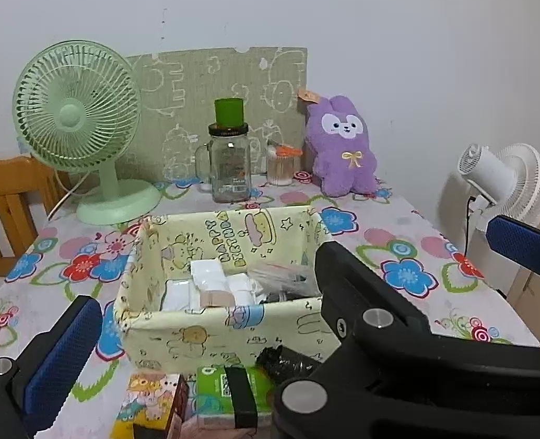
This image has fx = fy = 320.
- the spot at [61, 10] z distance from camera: 46.1 cm
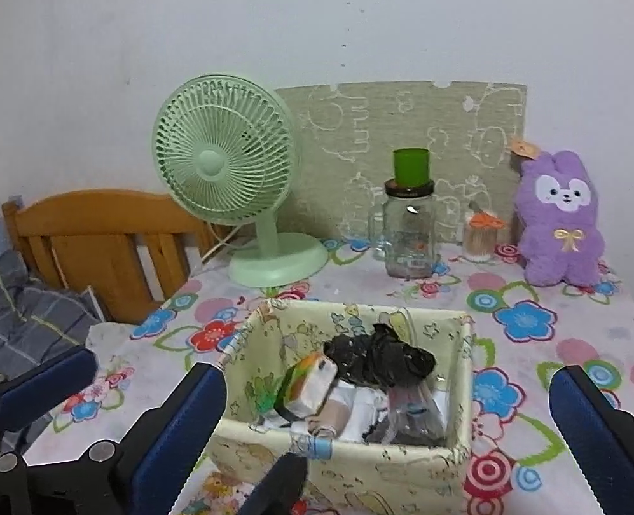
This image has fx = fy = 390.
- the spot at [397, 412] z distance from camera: 26.8 cm
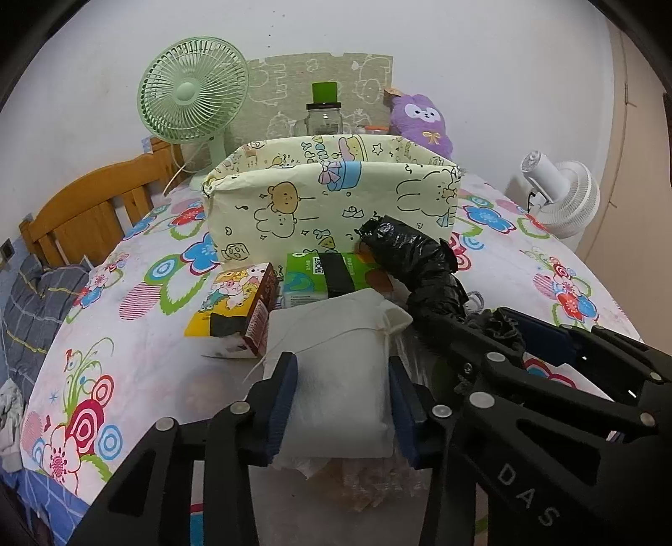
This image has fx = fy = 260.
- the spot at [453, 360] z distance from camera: 9.9 cm
